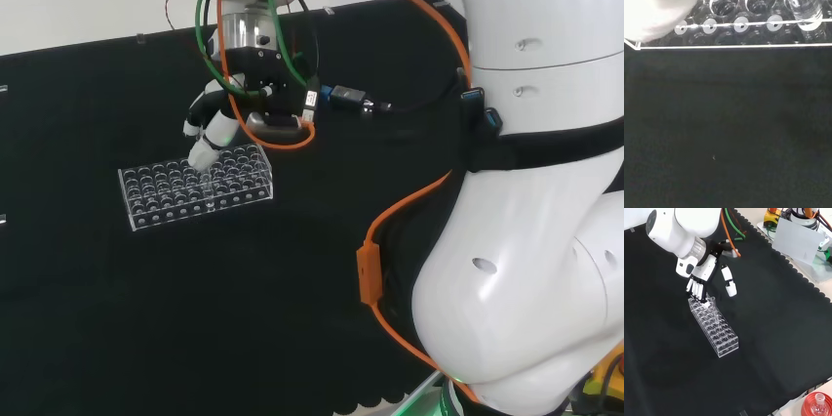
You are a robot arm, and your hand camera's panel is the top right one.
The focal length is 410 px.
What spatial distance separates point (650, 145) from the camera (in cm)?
28.7

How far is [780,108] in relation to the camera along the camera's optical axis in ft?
0.85

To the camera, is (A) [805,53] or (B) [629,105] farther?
(B) [629,105]

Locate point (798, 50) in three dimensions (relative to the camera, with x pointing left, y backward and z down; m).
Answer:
(-0.045, -0.266, -0.034)

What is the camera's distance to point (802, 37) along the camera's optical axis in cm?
26.7

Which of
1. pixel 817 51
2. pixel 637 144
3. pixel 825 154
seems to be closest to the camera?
pixel 825 154

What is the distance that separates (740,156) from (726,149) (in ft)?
0.04

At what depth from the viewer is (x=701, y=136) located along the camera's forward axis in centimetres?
27.4

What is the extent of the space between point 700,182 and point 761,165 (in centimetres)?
4.3

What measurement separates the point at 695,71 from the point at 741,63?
0.115 ft

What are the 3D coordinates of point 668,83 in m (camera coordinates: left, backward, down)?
(0.043, -0.296, -0.015)

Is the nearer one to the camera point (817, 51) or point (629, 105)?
point (817, 51)

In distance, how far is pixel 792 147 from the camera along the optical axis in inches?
9.82

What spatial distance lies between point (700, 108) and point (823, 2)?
104 mm

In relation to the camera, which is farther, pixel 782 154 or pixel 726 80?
pixel 726 80

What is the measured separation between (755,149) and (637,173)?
88 mm

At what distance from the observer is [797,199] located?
0.24m

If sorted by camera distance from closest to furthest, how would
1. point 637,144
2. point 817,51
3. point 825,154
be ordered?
point 825,154, point 817,51, point 637,144

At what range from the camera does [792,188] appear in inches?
9.52

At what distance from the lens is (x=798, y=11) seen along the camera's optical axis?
25.4cm

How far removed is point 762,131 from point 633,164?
0.317ft

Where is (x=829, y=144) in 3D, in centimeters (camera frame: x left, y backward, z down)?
(-6.0, -24.2, 2.4)

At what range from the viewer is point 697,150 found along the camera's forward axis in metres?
0.27
